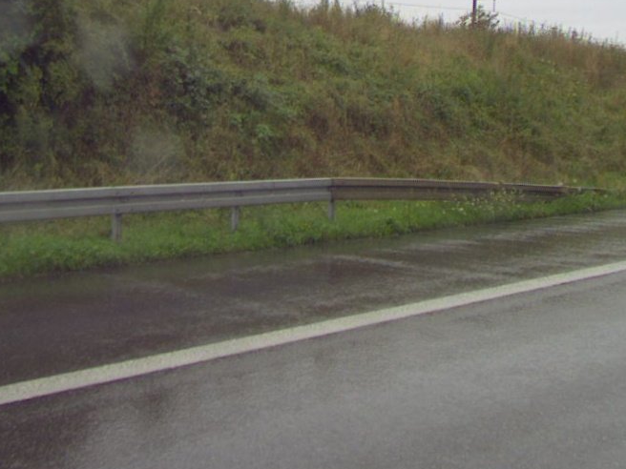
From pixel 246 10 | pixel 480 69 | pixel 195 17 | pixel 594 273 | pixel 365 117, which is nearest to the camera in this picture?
pixel 594 273

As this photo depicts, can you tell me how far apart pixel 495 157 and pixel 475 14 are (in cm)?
1269

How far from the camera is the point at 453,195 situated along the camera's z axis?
15.9m

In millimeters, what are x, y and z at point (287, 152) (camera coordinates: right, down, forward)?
(-514, -1533, 18731)

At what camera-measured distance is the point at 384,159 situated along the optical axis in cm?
2060

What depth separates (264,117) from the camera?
61.5ft

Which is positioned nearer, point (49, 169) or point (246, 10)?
point (49, 169)

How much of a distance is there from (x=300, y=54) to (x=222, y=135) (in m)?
5.77

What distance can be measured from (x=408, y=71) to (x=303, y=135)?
5810 mm

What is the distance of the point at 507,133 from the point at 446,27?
25.1 feet

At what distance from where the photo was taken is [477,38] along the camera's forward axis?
31553mm

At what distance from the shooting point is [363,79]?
2309 centimetres

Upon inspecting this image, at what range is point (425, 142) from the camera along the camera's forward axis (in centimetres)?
2107

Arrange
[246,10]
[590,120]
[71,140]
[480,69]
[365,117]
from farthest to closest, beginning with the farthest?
[590,120]
[480,69]
[246,10]
[365,117]
[71,140]

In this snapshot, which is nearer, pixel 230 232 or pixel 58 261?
pixel 58 261

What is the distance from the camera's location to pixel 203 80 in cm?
1794

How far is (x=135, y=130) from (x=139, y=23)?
2.05 meters

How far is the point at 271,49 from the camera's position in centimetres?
2200

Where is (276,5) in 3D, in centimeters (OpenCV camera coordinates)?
(-88, -537, 2289)

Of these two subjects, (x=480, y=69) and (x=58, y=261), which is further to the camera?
(x=480, y=69)

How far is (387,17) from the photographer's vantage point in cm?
2871

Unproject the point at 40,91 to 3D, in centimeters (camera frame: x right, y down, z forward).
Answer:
(-402, -201, 1355)

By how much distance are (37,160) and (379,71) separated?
38.8 ft
